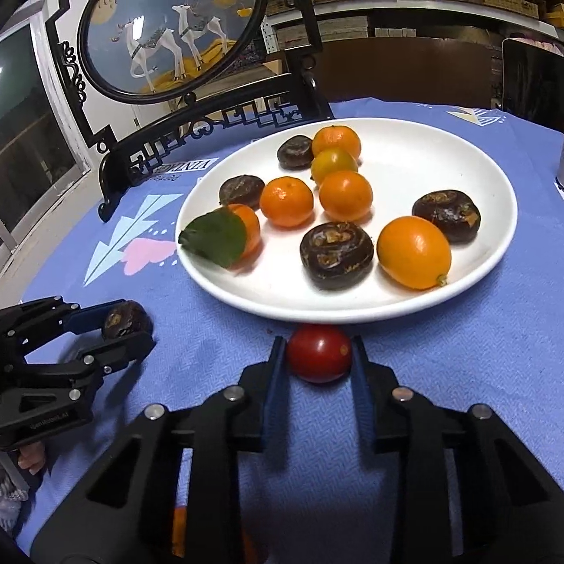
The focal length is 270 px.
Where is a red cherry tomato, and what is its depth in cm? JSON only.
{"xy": [317, 351], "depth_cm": 10.7}
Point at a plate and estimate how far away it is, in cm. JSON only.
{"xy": [407, 159], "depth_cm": 23.1}
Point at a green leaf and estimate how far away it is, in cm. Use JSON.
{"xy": [216, 235], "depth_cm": 13.9}
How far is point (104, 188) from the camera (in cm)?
31.1
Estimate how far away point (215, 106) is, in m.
0.311
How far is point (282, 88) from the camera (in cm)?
31.3
